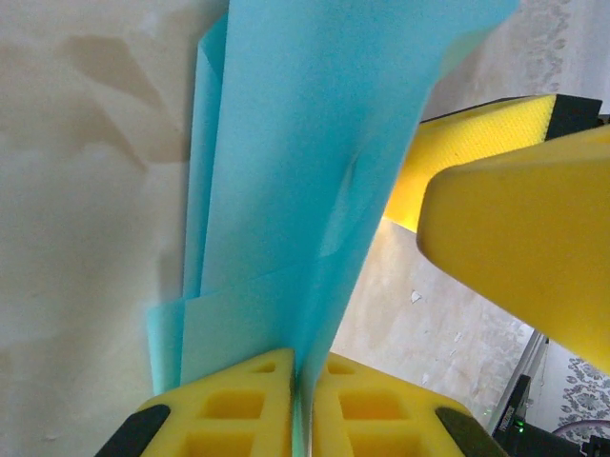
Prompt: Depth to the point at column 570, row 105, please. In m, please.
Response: 0.109 meters

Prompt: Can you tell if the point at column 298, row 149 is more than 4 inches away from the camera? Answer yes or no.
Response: no

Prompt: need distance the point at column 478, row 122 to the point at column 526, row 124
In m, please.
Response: 0.015 meters

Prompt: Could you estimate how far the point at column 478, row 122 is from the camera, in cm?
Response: 10.6 centimeters

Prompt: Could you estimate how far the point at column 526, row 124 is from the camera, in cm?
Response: 10.9 centimeters

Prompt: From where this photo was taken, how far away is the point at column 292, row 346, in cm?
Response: 9.0 centimeters

